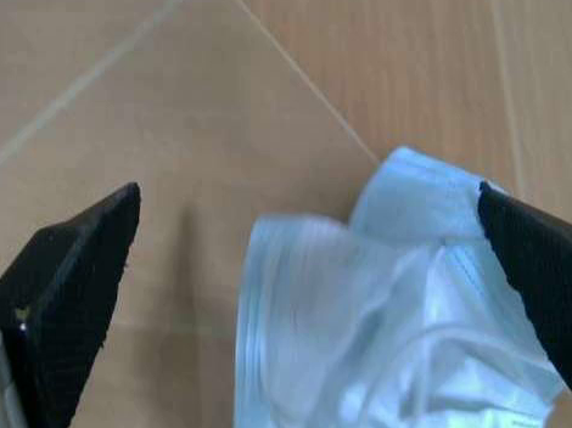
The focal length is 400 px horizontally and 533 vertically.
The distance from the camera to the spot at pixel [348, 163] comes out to 16.1 cm.
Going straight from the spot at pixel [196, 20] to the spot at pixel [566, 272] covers 16.3 cm.
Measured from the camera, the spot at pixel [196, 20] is 18.5 cm away.
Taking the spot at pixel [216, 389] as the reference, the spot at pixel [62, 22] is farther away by 4.8 cm.
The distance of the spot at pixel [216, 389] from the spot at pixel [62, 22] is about 15.6 cm.
